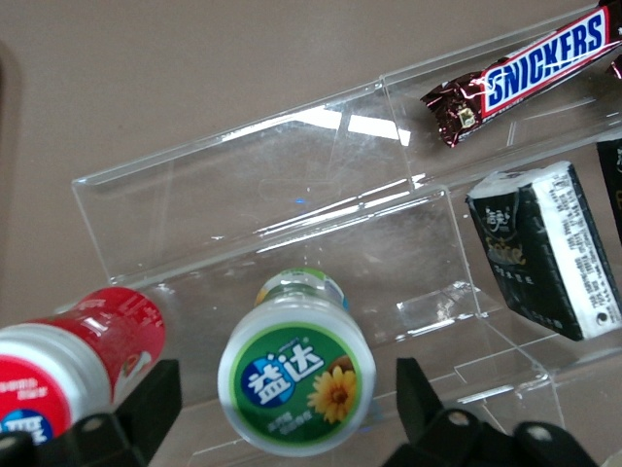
The range from the camera to the spot at pixel (566, 90) is 28.1 centimeters.
The z-distance from the camera to the spot at pixel (218, 179) is 29.0 centimeters.
The distance between the lens and the gum seen at (296, 386) is 12.7 centimeters.
Relative to the camera, the spot at pixel (575, 46) is deeper than the spot at pixel (134, 326) by 5.3 centimeters.
Along the camera's viewing axis, the spot at pixel (499, 206) is 17.0 centimeters out.
In this image, the depth of the spot at pixel (41, 399) is roughly 12.5 centimeters.
The photo places the spot at pixel (237, 441) at a depth of 30.5 centimeters.
